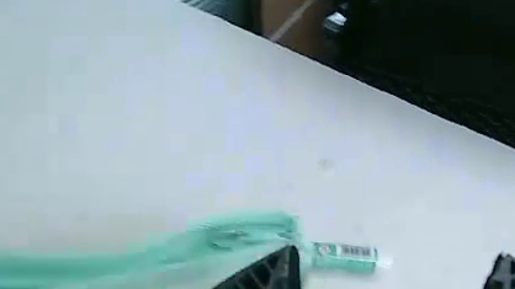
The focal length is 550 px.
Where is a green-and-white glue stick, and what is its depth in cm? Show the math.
Position in the image: (330, 256)
Edge pixels: (312, 255), (392, 261)
Size in the image = √((392 − 312)² + (261 − 255)²) = 80 px
Real size ≈ 6.4 cm
Distance = focal length × real size ÷ size in the image = 550 × 6.4 ÷ 80 = 44.0 cm
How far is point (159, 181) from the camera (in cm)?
44.3
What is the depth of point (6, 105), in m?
0.473
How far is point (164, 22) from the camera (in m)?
0.577
